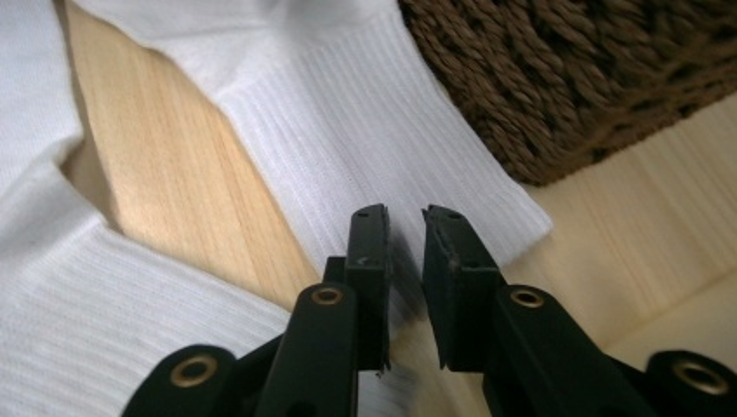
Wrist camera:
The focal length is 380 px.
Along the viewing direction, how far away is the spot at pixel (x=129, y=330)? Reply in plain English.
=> I'd estimate 10.2 cm.
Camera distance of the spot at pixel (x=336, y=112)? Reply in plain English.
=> Around 13.4 cm.
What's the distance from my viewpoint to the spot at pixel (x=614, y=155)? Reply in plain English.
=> The depth is 13.9 cm.
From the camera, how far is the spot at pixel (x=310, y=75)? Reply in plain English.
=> About 13.9 cm.
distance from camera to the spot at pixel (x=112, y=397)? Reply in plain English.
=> 9.6 cm.
